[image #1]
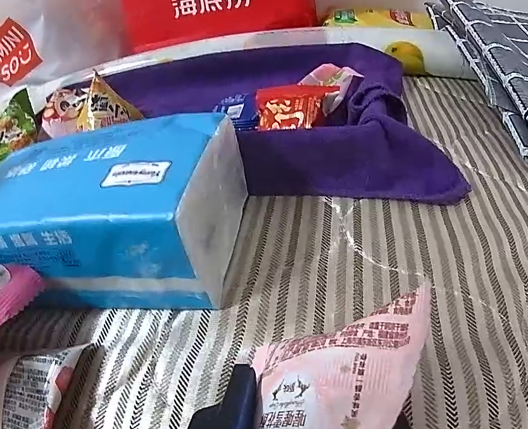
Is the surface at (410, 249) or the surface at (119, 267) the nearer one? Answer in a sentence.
The surface at (410, 249) and the surface at (119, 267) differ in depth, and the closer of them is the surface at (119, 267).
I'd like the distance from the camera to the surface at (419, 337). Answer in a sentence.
The camera is separated from the surface at (419, 337) by 7.7 centimetres.
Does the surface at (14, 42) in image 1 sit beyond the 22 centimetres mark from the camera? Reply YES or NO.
YES
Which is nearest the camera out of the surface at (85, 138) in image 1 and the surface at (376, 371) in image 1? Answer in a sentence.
Between the surface at (376, 371) in image 1 and the surface at (85, 138) in image 1, the nearer to the camera turns out to be the surface at (376, 371) in image 1.
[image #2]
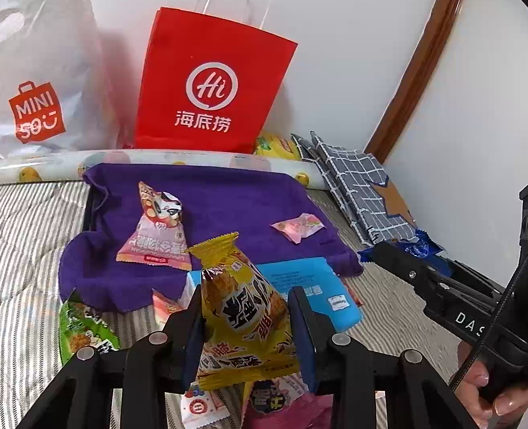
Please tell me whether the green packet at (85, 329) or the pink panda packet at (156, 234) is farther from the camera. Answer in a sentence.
Of the green packet at (85, 329) and the pink panda packet at (156, 234), the one with the larger depth is the pink panda packet.
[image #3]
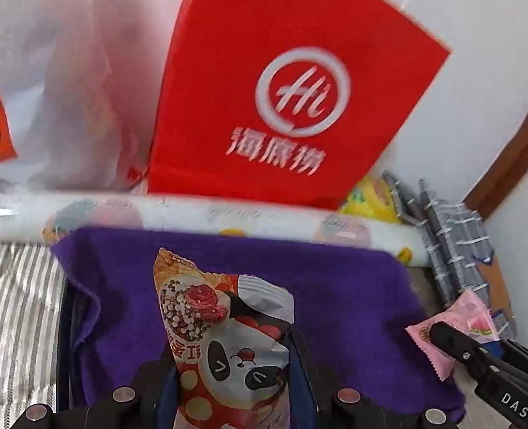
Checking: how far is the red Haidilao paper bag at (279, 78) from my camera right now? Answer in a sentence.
The red Haidilao paper bag at (279, 78) has a depth from the camera of 23.2 centimetres.
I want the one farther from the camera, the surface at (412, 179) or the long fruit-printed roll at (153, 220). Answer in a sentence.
Between the surface at (412, 179) and the long fruit-printed roll at (153, 220), the object deeper in the scene is the surface at (412, 179).
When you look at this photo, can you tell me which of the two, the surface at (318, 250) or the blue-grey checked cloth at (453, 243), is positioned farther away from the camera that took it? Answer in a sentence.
Of the surface at (318, 250) and the blue-grey checked cloth at (453, 243), the one sitting further away is the blue-grey checked cloth at (453, 243).
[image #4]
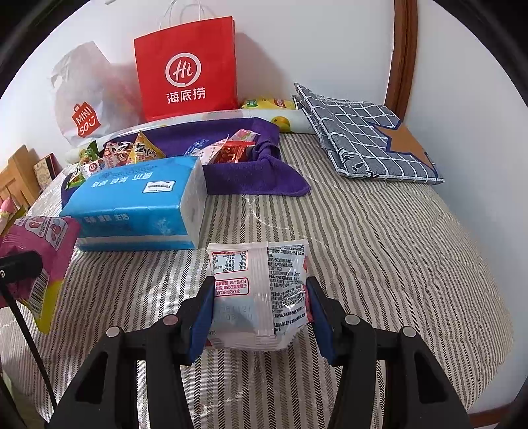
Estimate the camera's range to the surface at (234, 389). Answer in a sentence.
The surface at (234, 389) lies at roughly 10.0 centimetres from the camera.
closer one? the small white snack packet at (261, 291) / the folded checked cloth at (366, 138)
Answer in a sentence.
Comparing how far the small white snack packet at (261, 291) and the folded checked cloth at (366, 138) are from the camera, the nearer is the small white snack packet.
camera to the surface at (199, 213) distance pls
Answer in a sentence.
The surface at (199, 213) is at a depth of 19.4 centimetres.
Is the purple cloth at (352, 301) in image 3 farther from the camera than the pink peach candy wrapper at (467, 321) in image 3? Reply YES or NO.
YES
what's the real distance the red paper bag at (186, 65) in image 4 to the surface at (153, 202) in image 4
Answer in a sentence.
The distance from the red paper bag at (186, 65) in image 4 to the surface at (153, 202) in image 4 is 37.3 centimetres.
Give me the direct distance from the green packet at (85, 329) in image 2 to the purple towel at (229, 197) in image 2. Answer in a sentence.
The actual distance between the green packet at (85, 329) in image 2 and the purple towel at (229, 197) in image 2 is close to 28.6 centimetres.
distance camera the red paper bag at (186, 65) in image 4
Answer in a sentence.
The camera depth at the red paper bag at (186, 65) in image 4 is 30.4 centimetres.
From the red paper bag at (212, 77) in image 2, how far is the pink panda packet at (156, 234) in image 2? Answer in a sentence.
The real-world distance between the red paper bag at (212, 77) in image 2 and the pink panda packet at (156, 234) in image 2 is approximately 26.3 centimetres.
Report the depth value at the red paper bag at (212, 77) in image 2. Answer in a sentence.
The red paper bag at (212, 77) in image 2 lies at roughly 34.2 centimetres from the camera.
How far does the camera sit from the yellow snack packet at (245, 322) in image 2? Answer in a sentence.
Along the camera's viewing axis, the yellow snack packet at (245, 322) in image 2 is 9.3 centimetres out.
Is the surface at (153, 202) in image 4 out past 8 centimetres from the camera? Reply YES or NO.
YES
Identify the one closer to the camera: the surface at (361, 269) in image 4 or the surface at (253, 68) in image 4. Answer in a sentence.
Comparing the surface at (361, 269) in image 4 with the surface at (253, 68) in image 4, the nearer to the camera is the surface at (361, 269) in image 4.
